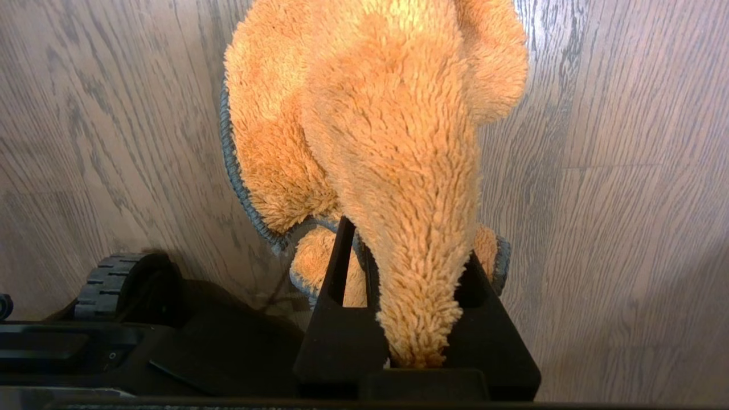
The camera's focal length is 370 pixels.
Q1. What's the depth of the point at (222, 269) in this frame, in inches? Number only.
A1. 21.3

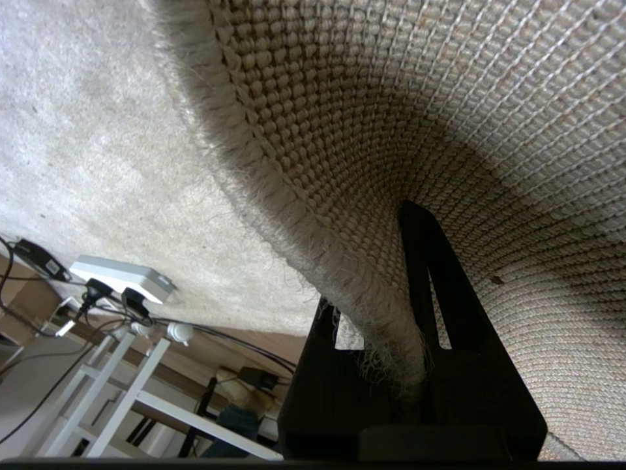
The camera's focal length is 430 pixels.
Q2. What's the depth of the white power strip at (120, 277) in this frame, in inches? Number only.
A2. 25.4

